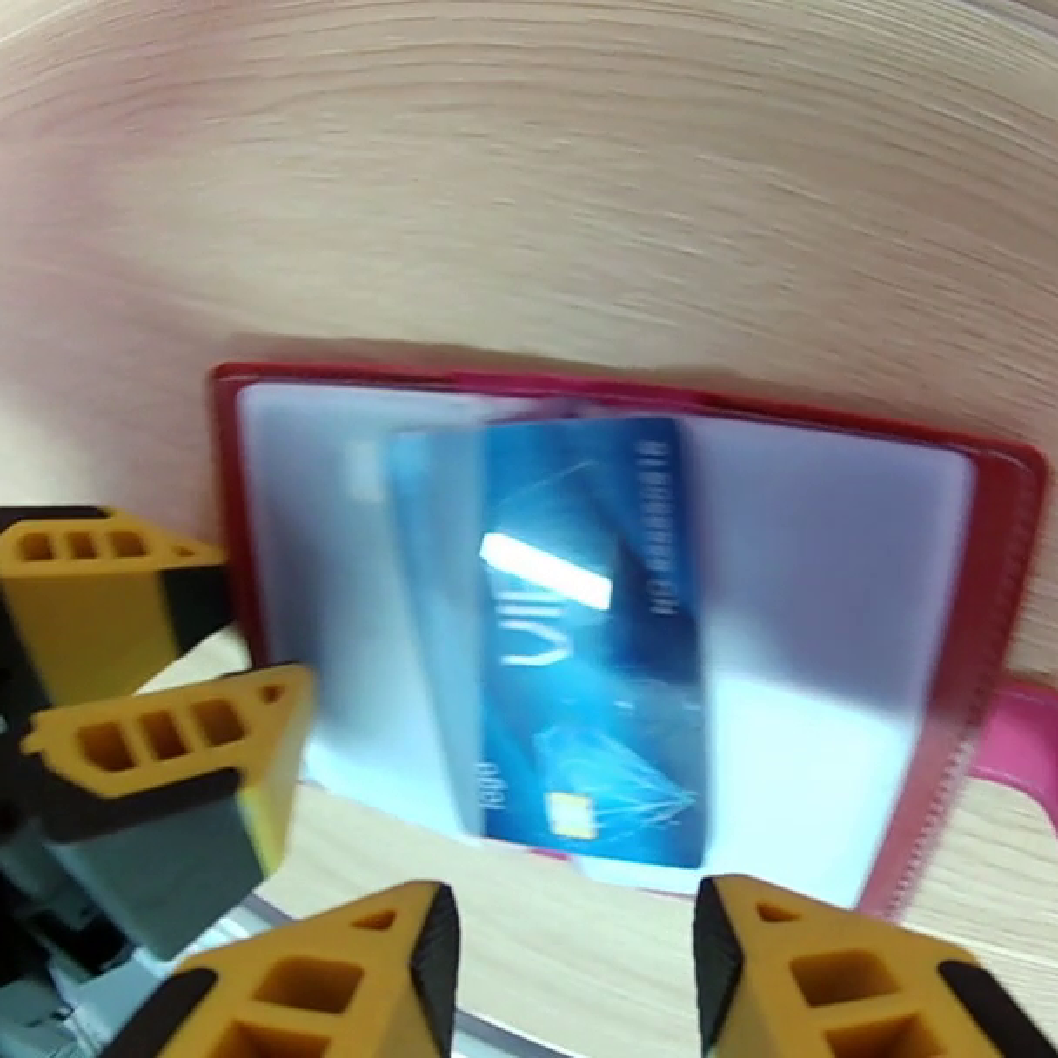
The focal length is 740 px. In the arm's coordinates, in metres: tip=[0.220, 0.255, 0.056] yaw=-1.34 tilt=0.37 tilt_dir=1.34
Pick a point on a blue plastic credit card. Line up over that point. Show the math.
Blue plastic credit card: pixel (594, 763)
Going straight down, the gripper lands at: (657, 750)
Gap right in the picture ≈ -0.012 m
Gap up in the picture ≈ -0.006 m
Picture right, in the arm's axes = (cos(yaw), sin(yaw)) = (cos(-1.34), sin(-1.34)) = (0.229, -0.973)
Picture up, in the arm's axes = (-sin(yaw), cos(yaw)) = (0.973, 0.229)
Move = gap right × picture right + gap up × picture up = -0.012 × (0.229, -0.973) + (-0.006) × (0.973, 0.229) = (-0.009, 0.010) m
New position = tip + move = (0.220, 0.255) + (-0.009, 0.010) = (0.211, 0.265) m
Length of the move = √((-0.009)² + 0.010²) = 0.013 m
Lined up before moving (within 0.02 m)? 0.013 < 0.02, so yes
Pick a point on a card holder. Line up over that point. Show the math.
Card holder: pixel (863, 545)
Going straight down, the gripper lands at: (657, 750)
Gap right in the picture ≈ 0.031 m
Gap up in the picture ≈ 0.040 m
Picture right, in the arm's axes = (cos(yaw), sin(yaw)) = (cos(-1.34), sin(-1.34)) = (0.229, -0.973)
Picture up, in the arm's axes = (-sin(yaw), cos(yaw)) = (0.973, 0.229)
Move = gap right × picture right + gap up × picture up = 0.031 × (0.229, -0.973) + 0.040 × (0.973, 0.229) = (0.046, -0.021) m
New position = tip + move = (0.220, 0.255) + (0.046, -0.021) = (0.266, 0.234) m
Length of the move = √(0.046² + (-0.021)²) = 0.051 m
Lined up before moving (within 0.02 m)? 0.051 ≥ 0.02, so no
